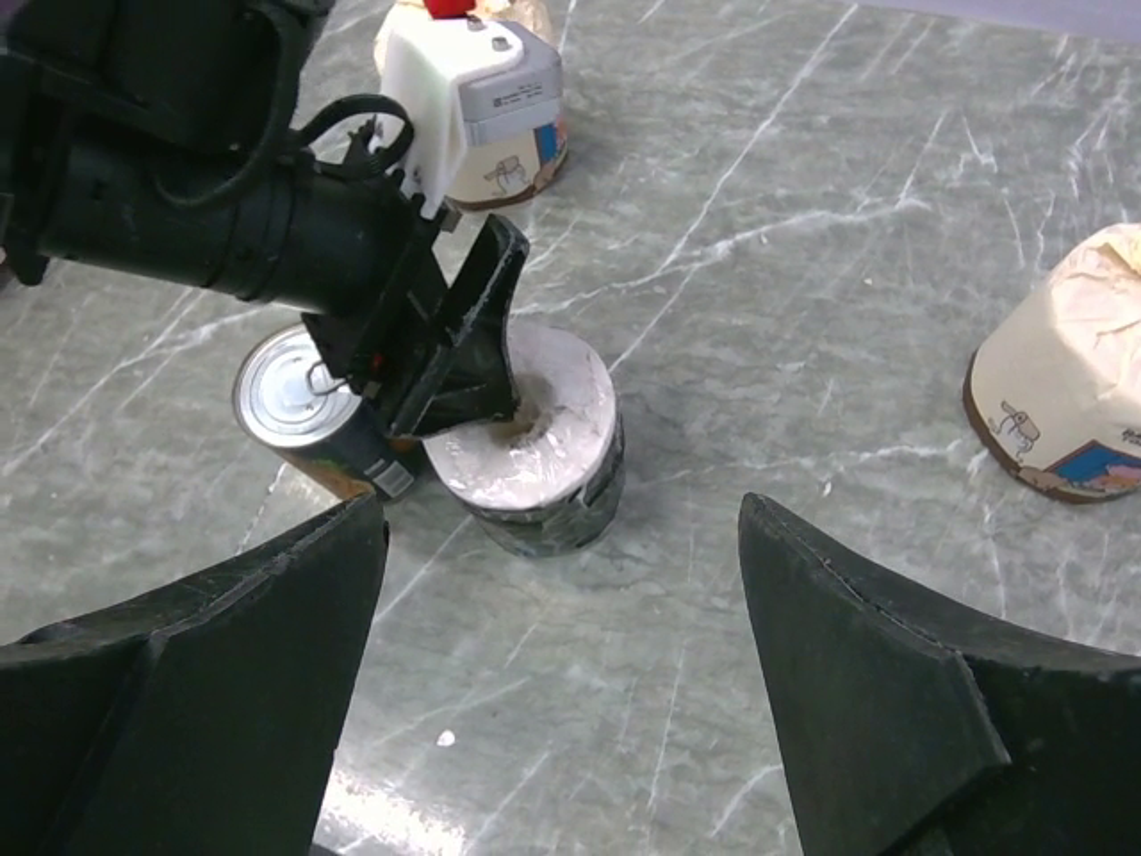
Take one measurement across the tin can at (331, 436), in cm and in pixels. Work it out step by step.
Actual size ≈ 12.1 cm
Opposite edges: (250, 354), (393, 500)
Size in the image = √((393 − 250)² + (500 − 354)²) = 204 px
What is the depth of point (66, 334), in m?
0.527
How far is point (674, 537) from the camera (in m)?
0.420
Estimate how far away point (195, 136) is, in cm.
19.6
